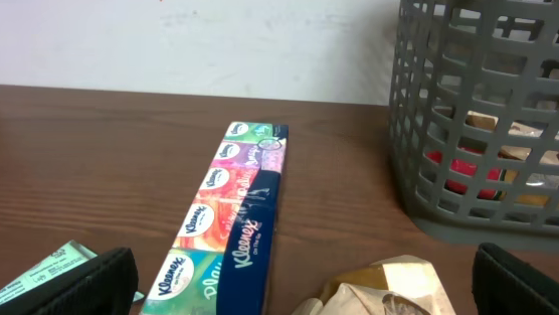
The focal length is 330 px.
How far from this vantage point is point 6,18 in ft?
1.831

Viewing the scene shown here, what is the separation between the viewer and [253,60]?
57.8 centimetres

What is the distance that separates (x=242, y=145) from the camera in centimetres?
37.0

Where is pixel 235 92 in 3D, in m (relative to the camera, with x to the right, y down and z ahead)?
(-0.081, -0.122, 0.612)

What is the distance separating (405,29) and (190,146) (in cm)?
31.2

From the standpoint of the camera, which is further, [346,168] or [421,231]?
[346,168]

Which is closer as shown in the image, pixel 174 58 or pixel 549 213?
pixel 549 213

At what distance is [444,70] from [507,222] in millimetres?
163

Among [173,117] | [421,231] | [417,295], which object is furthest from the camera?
[173,117]

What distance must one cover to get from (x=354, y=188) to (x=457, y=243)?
125mm

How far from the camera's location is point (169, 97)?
60.2 centimetres

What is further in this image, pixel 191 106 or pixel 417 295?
pixel 191 106

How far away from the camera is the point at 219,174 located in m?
0.318

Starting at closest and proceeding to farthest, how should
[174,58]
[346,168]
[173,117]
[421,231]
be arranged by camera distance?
[421,231], [346,168], [173,117], [174,58]

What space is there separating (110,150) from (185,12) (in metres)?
0.259

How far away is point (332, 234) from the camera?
0.332 metres

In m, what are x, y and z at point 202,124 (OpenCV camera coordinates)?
(-0.121, -0.053, 0.521)

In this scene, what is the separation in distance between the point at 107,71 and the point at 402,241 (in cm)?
57.1

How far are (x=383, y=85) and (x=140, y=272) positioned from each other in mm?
577

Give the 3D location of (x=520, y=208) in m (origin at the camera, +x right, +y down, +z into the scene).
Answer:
(0.214, 0.046, 0.280)

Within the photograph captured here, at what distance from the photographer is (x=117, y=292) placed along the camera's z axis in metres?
0.075

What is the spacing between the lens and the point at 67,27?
0.561 m

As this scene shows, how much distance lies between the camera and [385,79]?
58.4 centimetres
